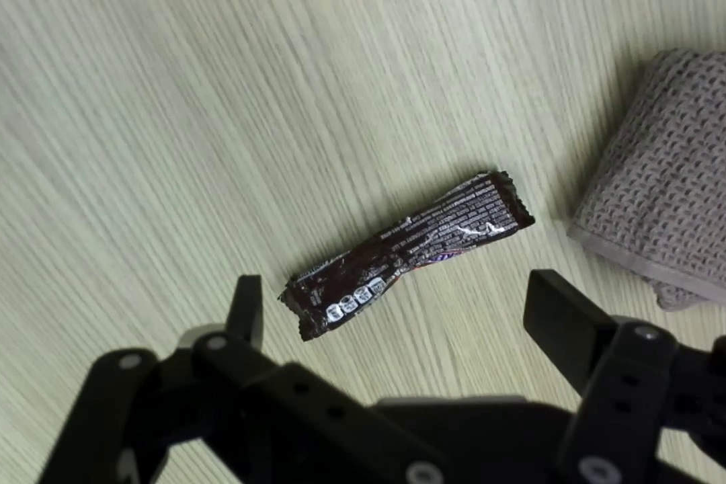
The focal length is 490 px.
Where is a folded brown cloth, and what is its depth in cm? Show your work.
Position in the image: (668, 181)
Edge pixels: (648, 64), (648, 282)
Apparent size = 282 - 64 = 218 px
Physical size ≈ 9.7 cm
Distance from the camera = focal length * physical size / apparent size = 490 * 9.7 / 218 = 21.8 cm
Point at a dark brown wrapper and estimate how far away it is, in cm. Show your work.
Position in the image: (405, 252)
Edge pixels: (292, 312), (516, 193)
Apparent size = sqrt((516 - 292)^2 + (312 - 193)^2) = 254 px
Physical size ≈ 12.4 cm
Distance from the camera = focal length * physical size / apparent size = 490 * 12.4 / 254 = 23.9 cm
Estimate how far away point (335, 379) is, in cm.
29.8
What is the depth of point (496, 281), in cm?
27.3
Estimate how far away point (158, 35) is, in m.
0.218
